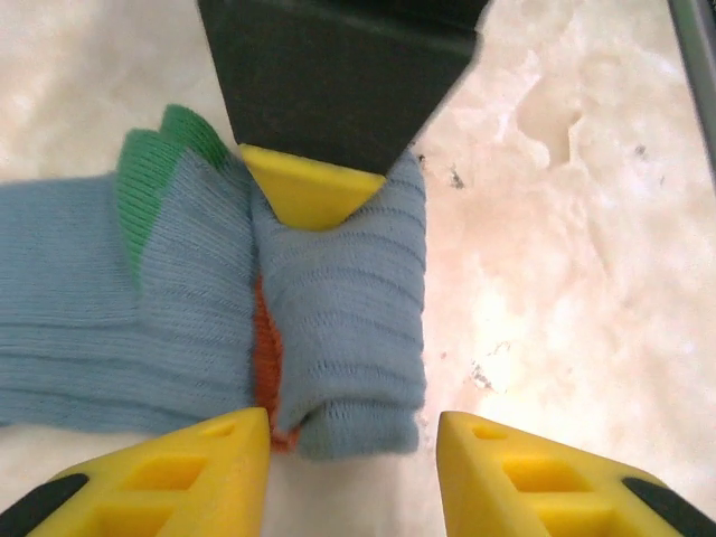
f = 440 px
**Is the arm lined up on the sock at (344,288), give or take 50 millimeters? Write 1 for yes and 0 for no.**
1

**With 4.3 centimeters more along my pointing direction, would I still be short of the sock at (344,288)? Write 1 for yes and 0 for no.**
0

